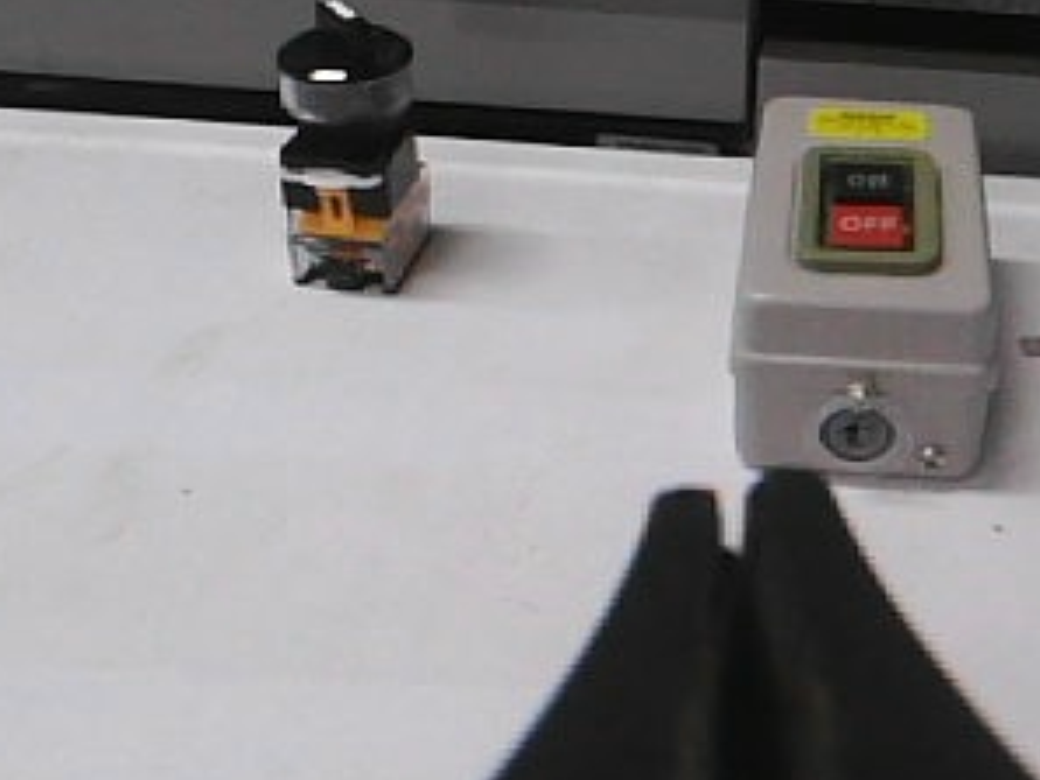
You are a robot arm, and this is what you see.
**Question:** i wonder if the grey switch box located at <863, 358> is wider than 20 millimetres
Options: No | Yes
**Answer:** Yes

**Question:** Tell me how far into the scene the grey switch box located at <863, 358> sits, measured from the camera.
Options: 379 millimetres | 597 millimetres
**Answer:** 379 millimetres

